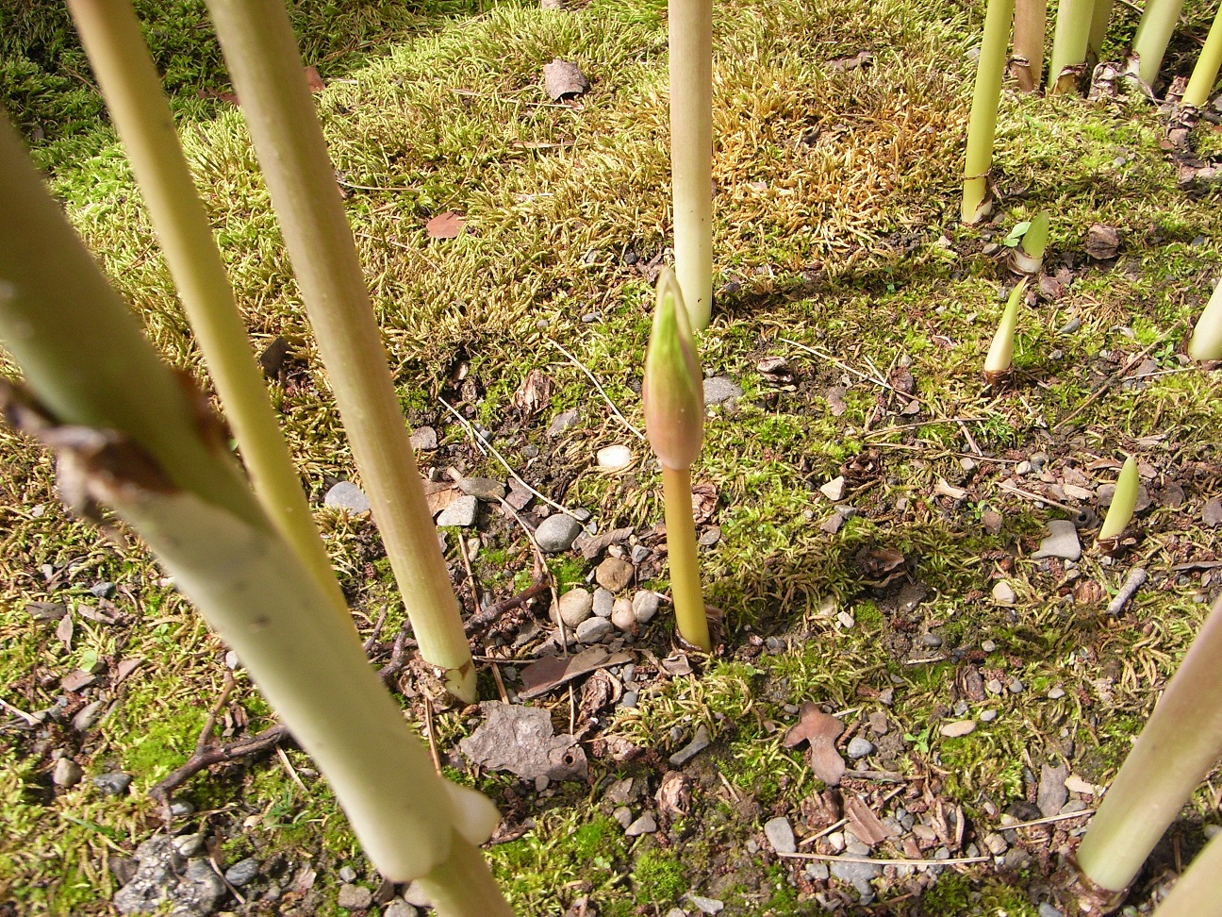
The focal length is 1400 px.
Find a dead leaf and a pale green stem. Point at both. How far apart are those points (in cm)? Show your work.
Dead leaf: pixel (523, 743), depth ≈ 50.4 cm
Pale green stem: pixel (685, 558), depth ≈ 47.3 cm
Gap across the image ≈ 8.9 cm
Depth gap = 50.4 - 47.3 = 3.1 cm
Total distance = sqrt(gap across the image^2 + depth gap^2) = sqrt(8.9^2 + 3.1^2) = 9.4 cm
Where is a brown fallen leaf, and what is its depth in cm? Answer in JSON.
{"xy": [818, 742], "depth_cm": 50.0}
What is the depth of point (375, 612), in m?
0.549
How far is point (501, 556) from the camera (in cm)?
56.5
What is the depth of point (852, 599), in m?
0.537
